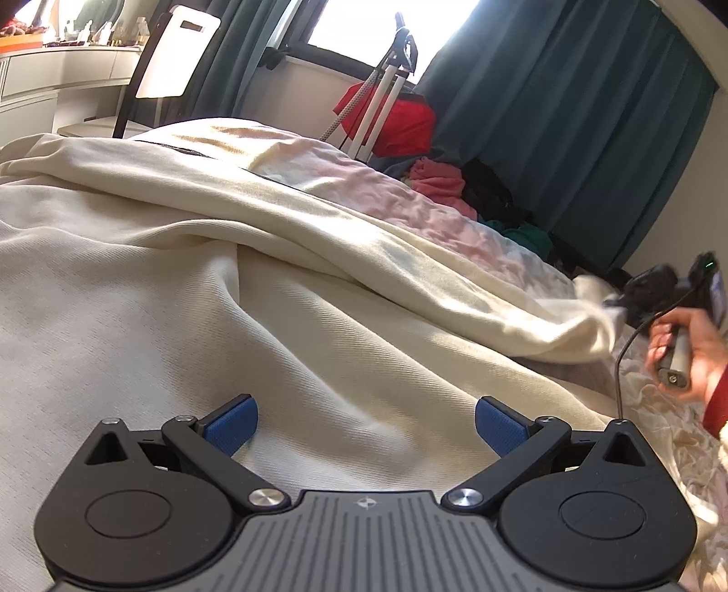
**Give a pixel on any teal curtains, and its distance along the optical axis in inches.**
(569, 114), 51.1 inches

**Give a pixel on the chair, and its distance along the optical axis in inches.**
(169, 68), 31.2 inches

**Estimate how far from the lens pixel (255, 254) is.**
About 9.2 inches

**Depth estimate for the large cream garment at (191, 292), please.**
About 6.9 inches

